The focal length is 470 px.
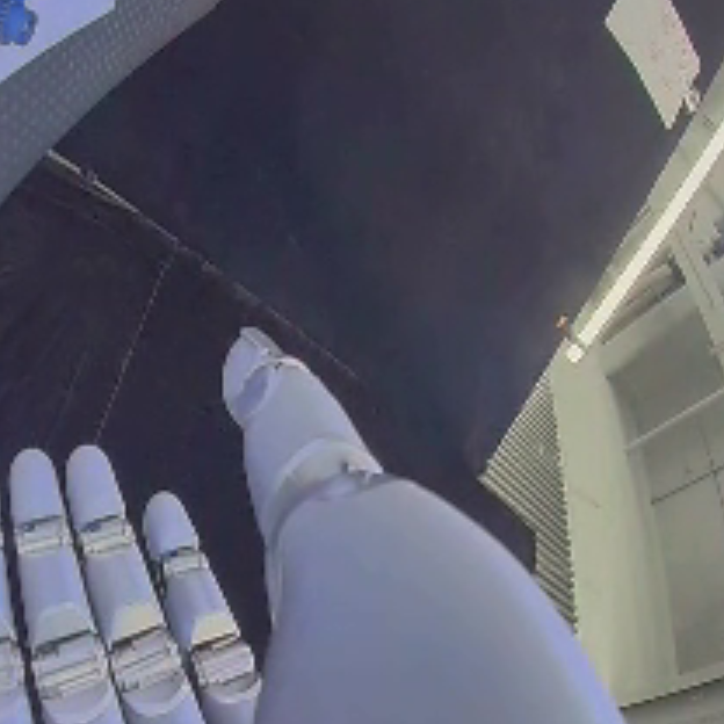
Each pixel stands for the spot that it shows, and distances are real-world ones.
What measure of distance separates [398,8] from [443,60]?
12.4 centimetres

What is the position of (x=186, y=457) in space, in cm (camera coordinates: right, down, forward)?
(-32.3, 13.2, 82.0)

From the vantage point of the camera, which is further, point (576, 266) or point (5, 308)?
point (576, 266)

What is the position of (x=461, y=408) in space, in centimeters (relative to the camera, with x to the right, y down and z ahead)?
(25.6, 9.2, 120.5)

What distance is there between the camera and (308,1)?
33.92 inches

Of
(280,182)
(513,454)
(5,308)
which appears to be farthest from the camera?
(513,454)

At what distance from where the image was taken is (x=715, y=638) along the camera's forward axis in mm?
1885

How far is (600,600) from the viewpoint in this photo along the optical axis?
1.74 m

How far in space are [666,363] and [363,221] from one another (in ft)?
8.39

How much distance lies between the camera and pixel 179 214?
0.95 metres

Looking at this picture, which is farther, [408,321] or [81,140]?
[408,321]

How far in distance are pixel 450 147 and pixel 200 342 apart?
2.025ft

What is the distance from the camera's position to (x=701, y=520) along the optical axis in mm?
2255

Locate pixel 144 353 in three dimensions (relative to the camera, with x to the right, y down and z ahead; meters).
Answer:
(-0.411, -0.028, 0.848)

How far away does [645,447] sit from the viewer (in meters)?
2.72

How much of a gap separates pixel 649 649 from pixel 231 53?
2.49 metres

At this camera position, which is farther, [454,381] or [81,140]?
[454,381]

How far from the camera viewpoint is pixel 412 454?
1105mm

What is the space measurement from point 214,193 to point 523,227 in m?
0.68

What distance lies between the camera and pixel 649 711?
142.2cm

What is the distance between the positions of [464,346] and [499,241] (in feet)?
0.71

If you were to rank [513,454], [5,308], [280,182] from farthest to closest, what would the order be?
[513,454] → [280,182] → [5,308]

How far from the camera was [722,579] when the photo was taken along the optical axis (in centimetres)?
199.7
